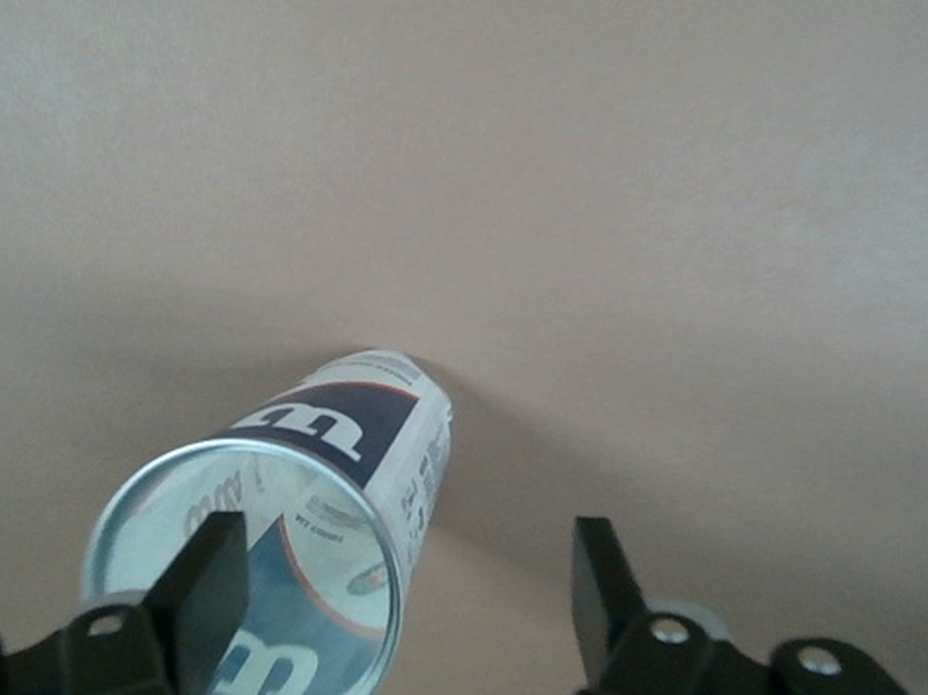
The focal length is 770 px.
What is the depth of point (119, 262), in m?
0.390
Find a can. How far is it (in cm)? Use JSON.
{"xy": [330, 471], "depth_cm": 18.8}
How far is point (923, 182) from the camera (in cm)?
36.2
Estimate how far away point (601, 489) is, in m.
0.376
